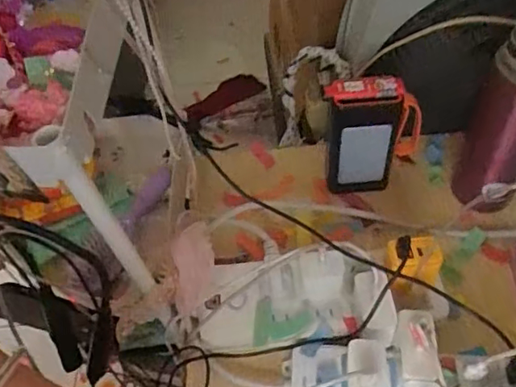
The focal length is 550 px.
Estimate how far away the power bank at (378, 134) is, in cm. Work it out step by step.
Opposite edges: (372, 76), (372, 191)
Real span ~ 12.3 cm
Apparent span = 191 - 76 = 115 px
Depth = focal length * real span / apparent span = 550 * 12.3 / 115 = 58.8 cm
